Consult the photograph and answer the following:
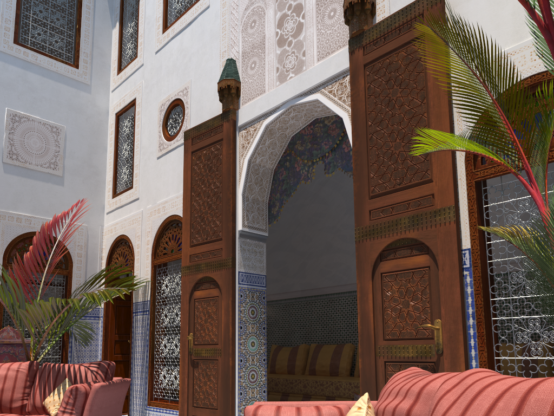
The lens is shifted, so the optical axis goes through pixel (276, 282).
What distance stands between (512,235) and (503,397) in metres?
0.76

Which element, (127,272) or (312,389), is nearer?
(127,272)

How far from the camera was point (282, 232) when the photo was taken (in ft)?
21.2

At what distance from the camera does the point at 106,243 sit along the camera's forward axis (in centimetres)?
506

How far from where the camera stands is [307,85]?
10.0 ft

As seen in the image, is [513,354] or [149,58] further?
[149,58]

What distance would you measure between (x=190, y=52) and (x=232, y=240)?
6.40 feet

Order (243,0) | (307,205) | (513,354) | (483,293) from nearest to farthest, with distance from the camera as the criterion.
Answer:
(483,293) → (243,0) → (513,354) → (307,205)

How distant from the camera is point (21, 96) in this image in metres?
4.70

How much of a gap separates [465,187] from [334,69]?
1.21 meters

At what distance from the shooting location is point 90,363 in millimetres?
3348

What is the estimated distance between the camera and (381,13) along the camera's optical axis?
2.70 metres

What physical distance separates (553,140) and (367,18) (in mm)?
1312

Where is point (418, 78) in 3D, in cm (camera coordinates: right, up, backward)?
(72, 104, -241)

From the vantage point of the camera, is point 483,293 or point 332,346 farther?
point 332,346

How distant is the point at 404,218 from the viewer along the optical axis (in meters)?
2.39

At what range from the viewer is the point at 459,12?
236 centimetres

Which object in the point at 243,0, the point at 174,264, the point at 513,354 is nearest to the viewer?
the point at 243,0

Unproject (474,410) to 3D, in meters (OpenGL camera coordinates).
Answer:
(0.33, -0.21, -0.78)

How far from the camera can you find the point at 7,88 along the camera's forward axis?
182 inches

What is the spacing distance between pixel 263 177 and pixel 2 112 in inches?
112

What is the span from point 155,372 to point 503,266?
3291 mm

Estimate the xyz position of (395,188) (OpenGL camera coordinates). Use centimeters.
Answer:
(61, 49, -245)
